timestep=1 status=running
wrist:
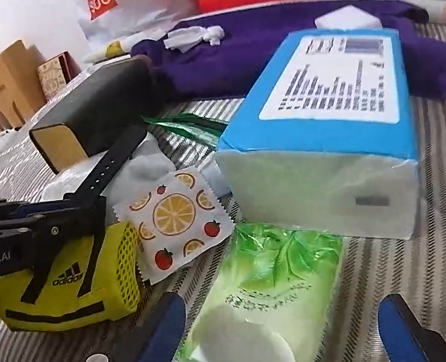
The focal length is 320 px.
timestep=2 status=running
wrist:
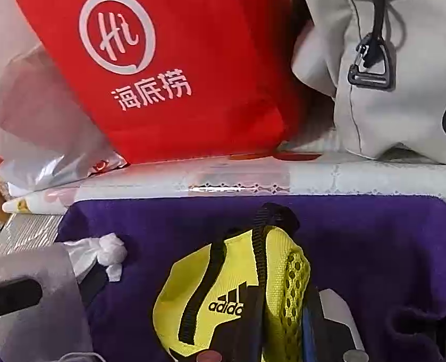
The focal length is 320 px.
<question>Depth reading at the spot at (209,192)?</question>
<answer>24.1 centimeters</answer>
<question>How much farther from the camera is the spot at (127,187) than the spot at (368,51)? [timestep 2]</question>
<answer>11.1 centimeters</answer>
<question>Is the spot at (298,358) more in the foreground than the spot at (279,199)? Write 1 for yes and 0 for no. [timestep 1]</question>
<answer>1</answer>
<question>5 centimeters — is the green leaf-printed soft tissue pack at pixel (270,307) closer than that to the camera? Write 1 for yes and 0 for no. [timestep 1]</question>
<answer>0</answer>
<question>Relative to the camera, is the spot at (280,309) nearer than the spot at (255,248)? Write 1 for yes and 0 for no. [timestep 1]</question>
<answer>1</answer>
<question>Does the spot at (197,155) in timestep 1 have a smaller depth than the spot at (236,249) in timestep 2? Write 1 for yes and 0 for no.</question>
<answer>0</answer>
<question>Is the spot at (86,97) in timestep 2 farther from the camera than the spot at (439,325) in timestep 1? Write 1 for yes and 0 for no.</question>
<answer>1</answer>
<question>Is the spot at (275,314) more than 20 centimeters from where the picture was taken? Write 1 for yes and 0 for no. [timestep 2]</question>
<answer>0</answer>
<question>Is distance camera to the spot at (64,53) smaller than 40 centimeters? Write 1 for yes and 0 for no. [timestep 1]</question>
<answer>0</answer>
